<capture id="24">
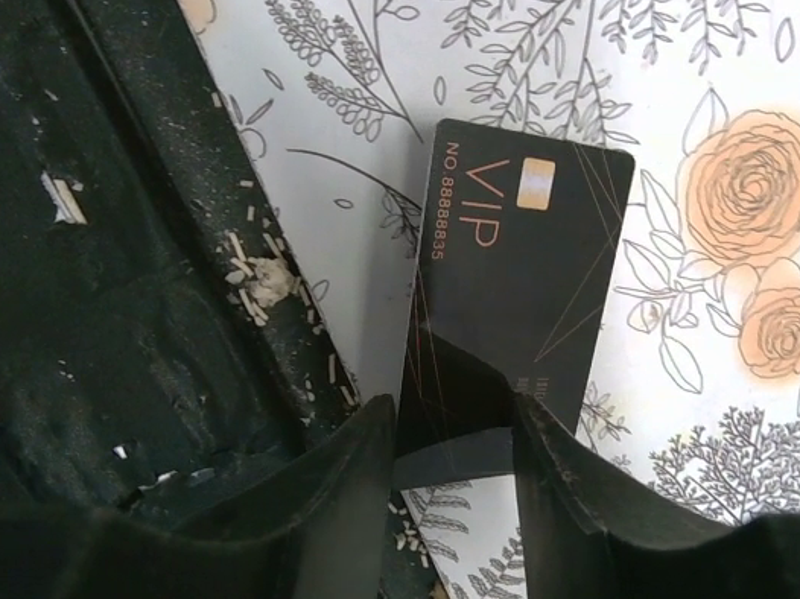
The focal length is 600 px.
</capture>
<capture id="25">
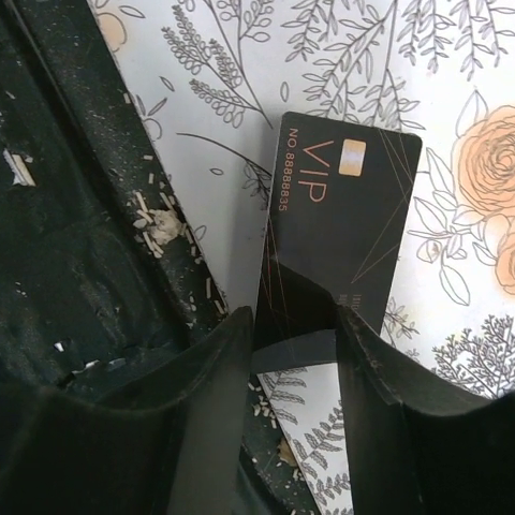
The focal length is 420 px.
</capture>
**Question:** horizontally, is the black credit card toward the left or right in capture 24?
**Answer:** right

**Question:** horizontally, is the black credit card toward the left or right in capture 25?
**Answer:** right

